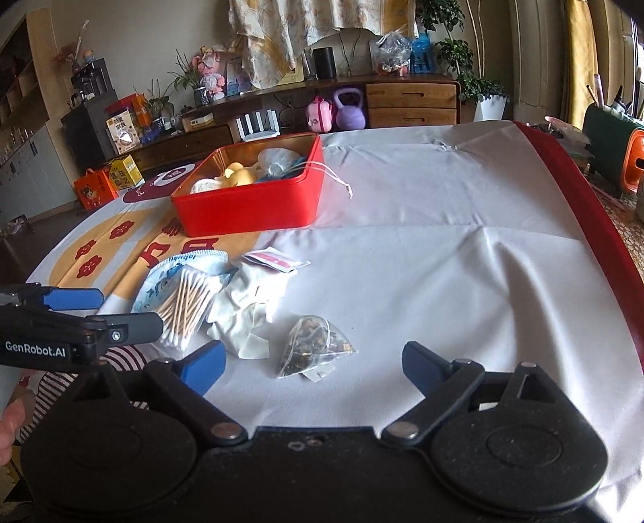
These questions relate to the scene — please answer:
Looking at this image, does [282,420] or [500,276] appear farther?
[500,276]

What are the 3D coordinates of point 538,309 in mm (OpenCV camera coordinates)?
(183, 29, 195)

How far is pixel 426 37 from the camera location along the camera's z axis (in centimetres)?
124.6

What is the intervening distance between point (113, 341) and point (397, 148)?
1.675ft

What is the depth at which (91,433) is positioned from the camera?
0.142 feet

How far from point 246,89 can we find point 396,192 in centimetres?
179.2

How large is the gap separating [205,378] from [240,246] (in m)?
0.24

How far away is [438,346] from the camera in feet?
0.67

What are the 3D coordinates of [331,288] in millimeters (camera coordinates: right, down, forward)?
(14, 13, 264)

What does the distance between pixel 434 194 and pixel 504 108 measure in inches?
62.22

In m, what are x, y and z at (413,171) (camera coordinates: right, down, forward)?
(0.148, -0.154, 0.414)

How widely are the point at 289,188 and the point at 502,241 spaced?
9.10 inches

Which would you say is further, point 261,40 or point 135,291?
point 261,40

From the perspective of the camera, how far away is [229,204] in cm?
33.3

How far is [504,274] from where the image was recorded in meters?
0.24

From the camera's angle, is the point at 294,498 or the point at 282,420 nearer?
the point at 294,498

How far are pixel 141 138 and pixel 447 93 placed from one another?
2075mm

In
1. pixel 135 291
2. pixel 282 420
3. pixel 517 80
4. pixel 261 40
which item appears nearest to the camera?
pixel 282 420

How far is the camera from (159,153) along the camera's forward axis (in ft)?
5.91

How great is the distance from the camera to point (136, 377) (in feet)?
0.25

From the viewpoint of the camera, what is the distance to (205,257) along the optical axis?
11.50 inches

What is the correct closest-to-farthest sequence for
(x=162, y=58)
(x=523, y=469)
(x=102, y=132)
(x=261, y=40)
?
(x=523, y=469) < (x=261, y=40) < (x=162, y=58) < (x=102, y=132)

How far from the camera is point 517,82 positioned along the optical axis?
1133mm
